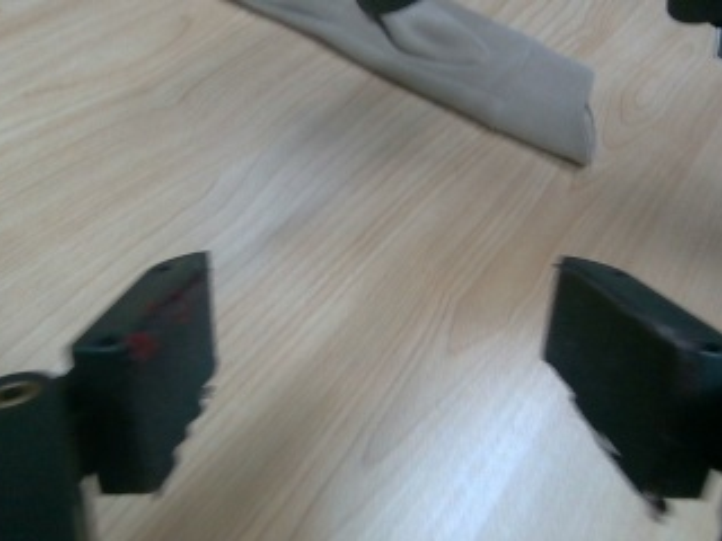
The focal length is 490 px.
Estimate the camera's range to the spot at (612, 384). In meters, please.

0.083 meters

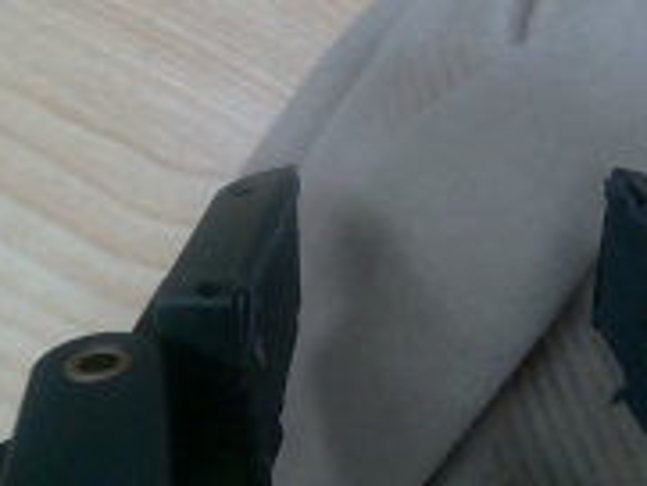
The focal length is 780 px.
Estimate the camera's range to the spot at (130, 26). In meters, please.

0.162 meters

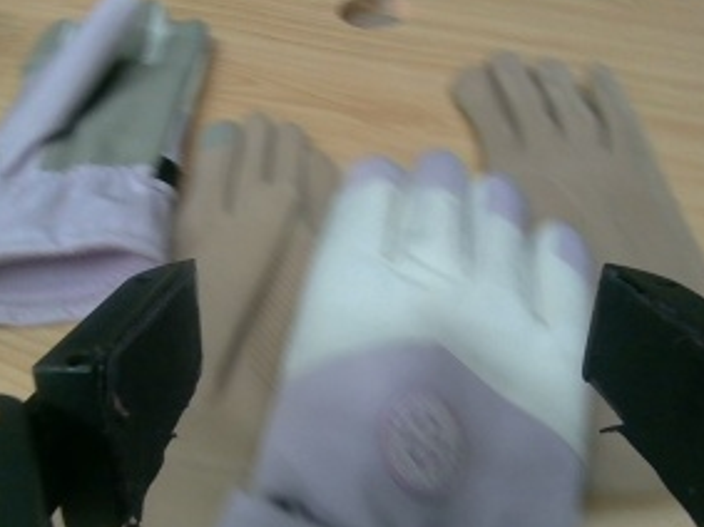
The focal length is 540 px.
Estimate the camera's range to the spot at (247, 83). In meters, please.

0.339 meters

